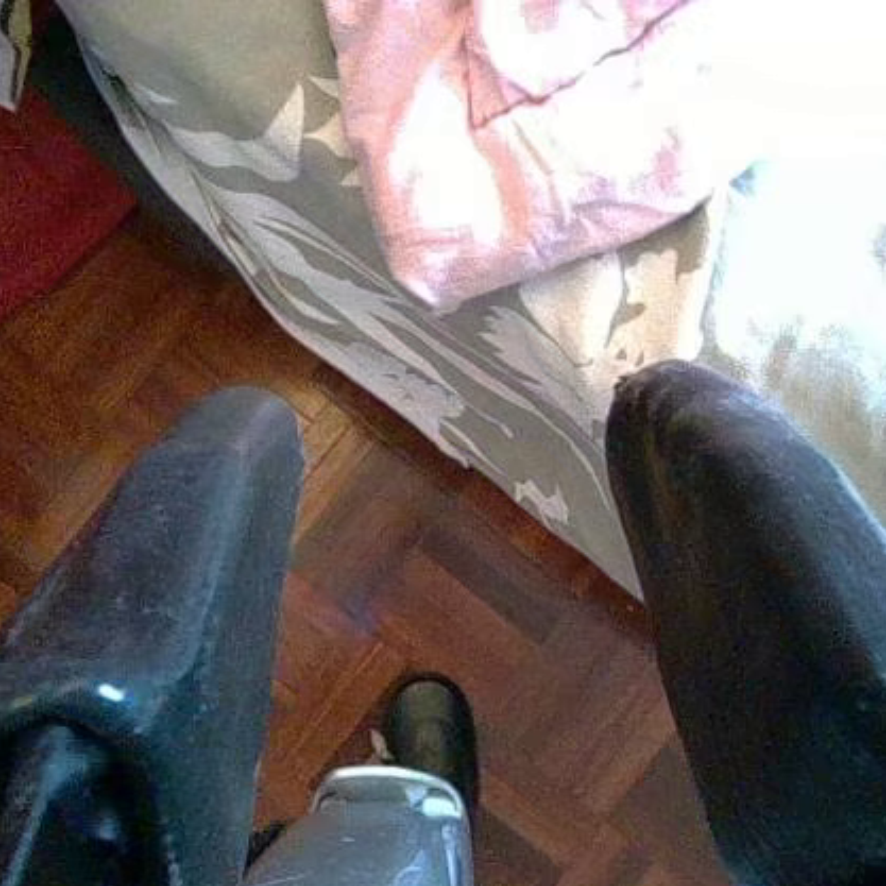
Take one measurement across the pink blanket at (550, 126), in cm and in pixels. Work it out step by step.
Real size ~ 11.0 cm
Edges: (358, 157), (734, 98)
Size in pixels = sqrt((734 - 358)**2 + (157 - 98)**2) = 381 px
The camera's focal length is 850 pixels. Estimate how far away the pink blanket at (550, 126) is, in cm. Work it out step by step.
Depth = focal length * real size / size in pixels = 850 * 11.0 / 381 = 24.5 cm
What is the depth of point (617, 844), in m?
0.681
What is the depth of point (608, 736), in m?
0.686
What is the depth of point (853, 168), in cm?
25.7
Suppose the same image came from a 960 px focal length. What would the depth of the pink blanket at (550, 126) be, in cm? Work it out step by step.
Depth = focal length * real size / size in pixels = 960 * 11.0 / 381 = 27.7 cm
